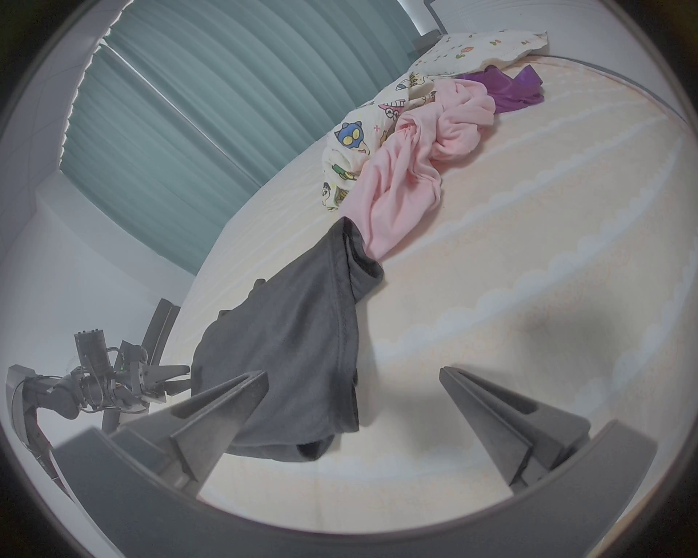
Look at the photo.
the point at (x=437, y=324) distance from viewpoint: 5 in.
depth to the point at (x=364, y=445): 4 in.
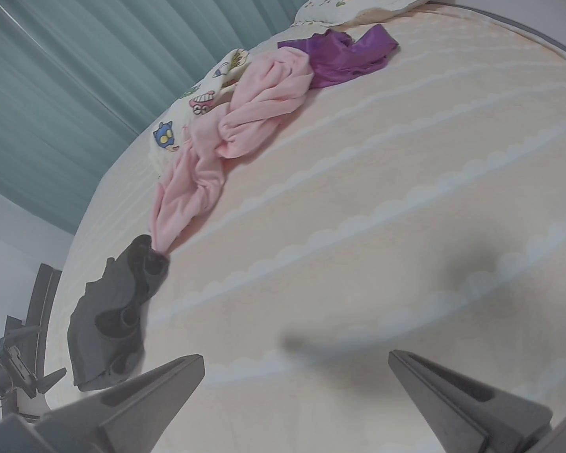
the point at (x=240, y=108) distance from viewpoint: 9 in.
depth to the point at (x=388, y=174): 6 in.
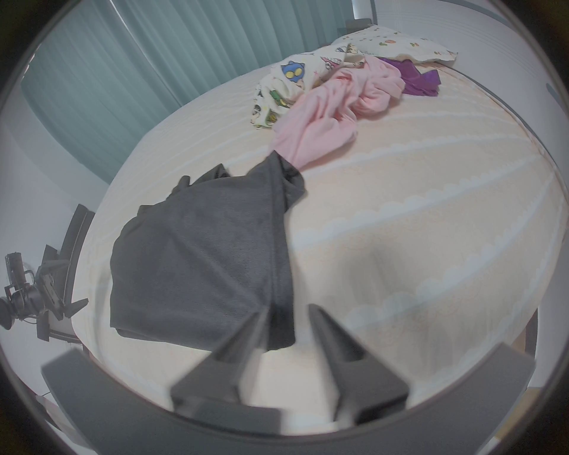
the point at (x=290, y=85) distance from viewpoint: 7 in.
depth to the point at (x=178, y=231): 7 in.
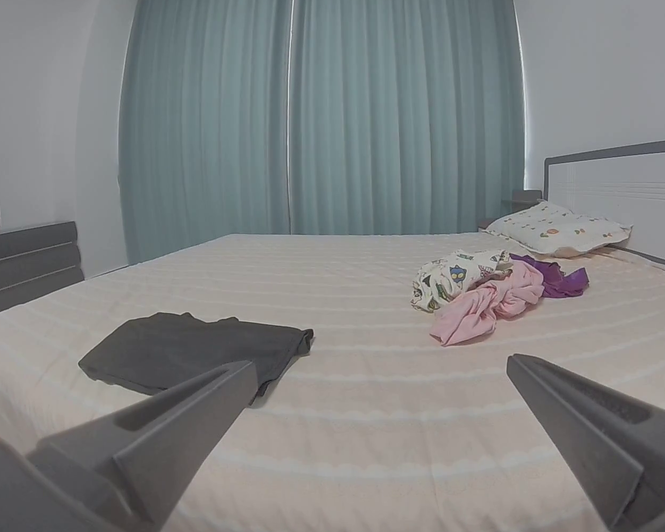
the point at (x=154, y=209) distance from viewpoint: 85 in.
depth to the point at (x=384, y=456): 10 in.
